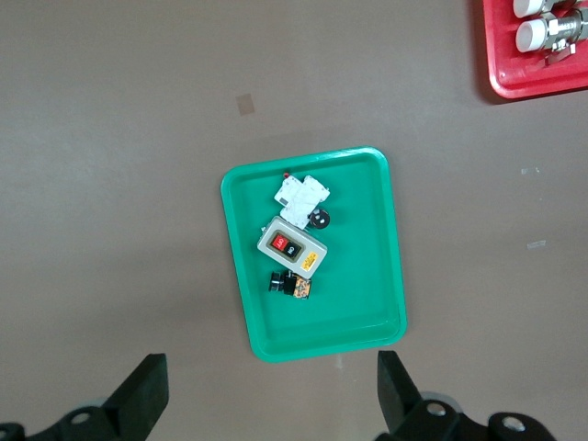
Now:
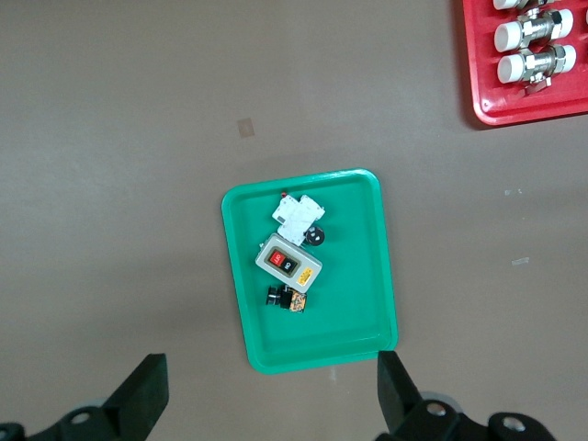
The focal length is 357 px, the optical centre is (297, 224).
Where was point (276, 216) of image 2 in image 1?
[278, 198]
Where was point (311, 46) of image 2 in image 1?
[315, 15]
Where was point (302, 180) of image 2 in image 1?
[306, 160]
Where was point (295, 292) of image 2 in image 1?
[299, 278]
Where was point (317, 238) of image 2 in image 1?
[322, 221]
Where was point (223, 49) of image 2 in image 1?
[220, 19]
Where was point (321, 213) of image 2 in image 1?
[325, 195]
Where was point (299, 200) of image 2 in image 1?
[302, 181]
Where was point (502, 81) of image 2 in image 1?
[520, 50]
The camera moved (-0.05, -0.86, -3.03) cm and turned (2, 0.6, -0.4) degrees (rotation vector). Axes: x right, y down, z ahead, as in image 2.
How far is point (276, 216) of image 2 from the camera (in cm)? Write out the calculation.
In image 1: (278, 198)
Lens distortion: small
Corrected for the turn = (278, 198) rotated by (-2, -0.6, 0.4) degrees = (274, 210)
Parallax in y = 210 - 216 = -6 px, too small to triangulate
Depth ≈ 58.4 cm
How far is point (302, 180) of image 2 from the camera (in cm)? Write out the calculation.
In image 1: (306, 160)
Lens distortion: small
Corrected for the turn = (306, 160) rotated by (-2, -0.6, 0.4) degrees = (303, 173)
Parallax in y = 173 - 180 = -7 px, too small to triangulate
Depth ≈ 59.4 cm
